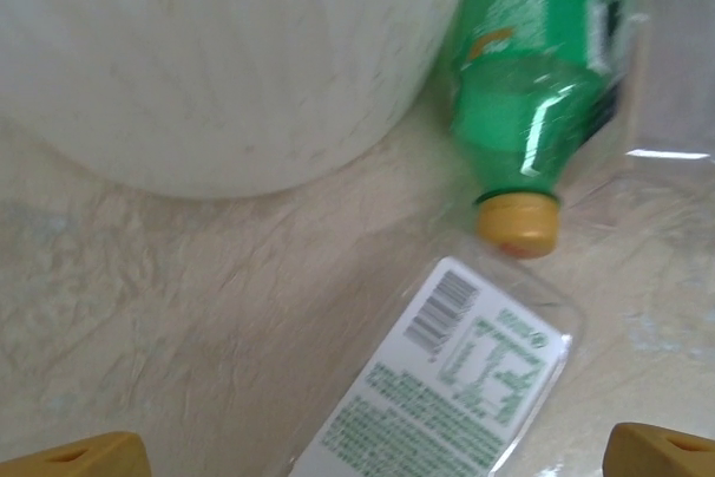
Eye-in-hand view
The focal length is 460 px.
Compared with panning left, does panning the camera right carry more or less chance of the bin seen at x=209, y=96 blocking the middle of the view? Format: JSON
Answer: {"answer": "less"}
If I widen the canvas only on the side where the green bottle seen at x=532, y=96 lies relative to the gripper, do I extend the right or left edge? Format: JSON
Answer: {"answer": "right"}
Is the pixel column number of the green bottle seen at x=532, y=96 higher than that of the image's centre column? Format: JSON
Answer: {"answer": "yes"}
